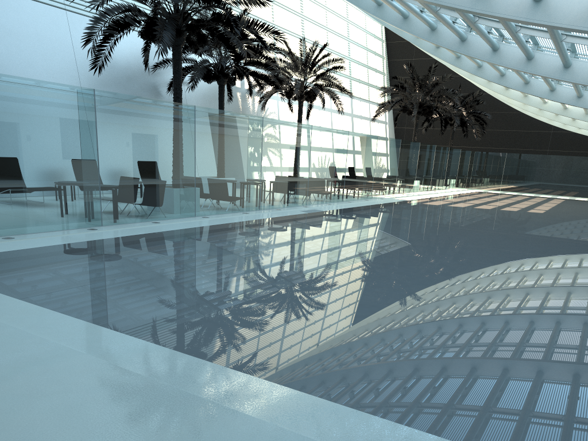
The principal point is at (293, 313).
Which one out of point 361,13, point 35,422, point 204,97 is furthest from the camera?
point 361,13

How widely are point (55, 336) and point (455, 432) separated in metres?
3.47

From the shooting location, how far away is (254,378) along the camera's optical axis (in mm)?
3934

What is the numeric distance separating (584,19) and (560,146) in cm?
3105

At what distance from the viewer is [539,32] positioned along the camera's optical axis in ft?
35.1

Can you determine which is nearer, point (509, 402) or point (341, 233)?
point (509, 402)

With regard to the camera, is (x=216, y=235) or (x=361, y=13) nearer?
(x=216, y=235)

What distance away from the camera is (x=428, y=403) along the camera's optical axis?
3.70 meters

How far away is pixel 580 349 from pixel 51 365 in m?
4.87

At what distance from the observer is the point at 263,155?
14729 millimetres

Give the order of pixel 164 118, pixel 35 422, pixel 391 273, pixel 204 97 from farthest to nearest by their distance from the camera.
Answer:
pixel 204 97 → pixel 164 118 → pixel 391 273 → pixel 35 422

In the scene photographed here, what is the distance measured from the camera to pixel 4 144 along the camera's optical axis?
846 centimetres

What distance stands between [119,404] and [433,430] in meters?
2.10

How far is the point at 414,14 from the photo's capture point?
12961mm

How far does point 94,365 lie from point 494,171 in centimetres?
3732

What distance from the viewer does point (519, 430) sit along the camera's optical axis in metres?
3.40

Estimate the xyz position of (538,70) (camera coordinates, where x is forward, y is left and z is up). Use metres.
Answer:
(13.31, -6.51, 6.45)

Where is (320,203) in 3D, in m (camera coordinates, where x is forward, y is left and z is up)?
(18.21, -0.95, 4.01)

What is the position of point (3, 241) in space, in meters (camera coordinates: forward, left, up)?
(8.39, 4.87, 1.21)

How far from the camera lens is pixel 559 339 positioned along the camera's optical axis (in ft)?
17.3

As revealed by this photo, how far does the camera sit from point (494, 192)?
35067mm

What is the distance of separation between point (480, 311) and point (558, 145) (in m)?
34.7

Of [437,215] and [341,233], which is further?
[437,215]
